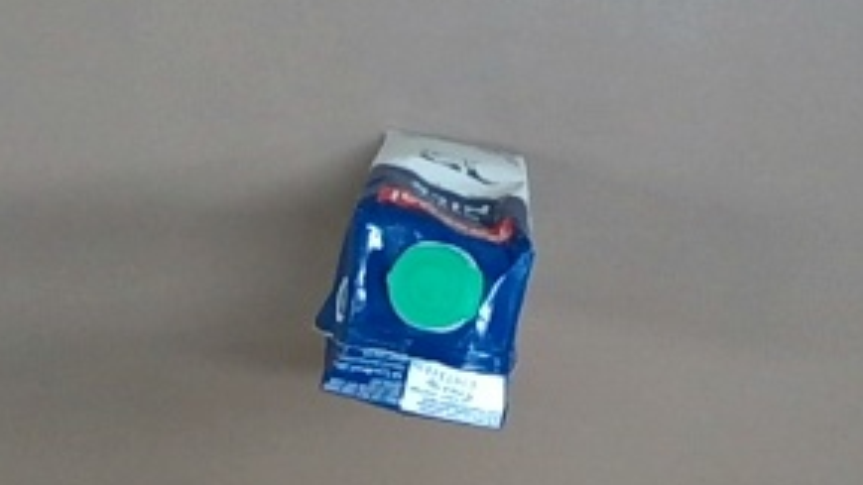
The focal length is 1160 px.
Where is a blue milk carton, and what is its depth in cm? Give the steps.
Pixel: (424, 304)
Endpoints: (339, 260), (523, 294)
Span in pixels = sqrt((523 - 339)^2 + (294 - 260)^2) = 187 px
True span: about 7.0 cm
Distance = focal length * true span / span in pixels = 1160 * 7.0 / 187 = 43.4 cm
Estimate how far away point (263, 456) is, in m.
0.641
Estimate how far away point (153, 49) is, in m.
0.612
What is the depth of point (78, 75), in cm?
61.4
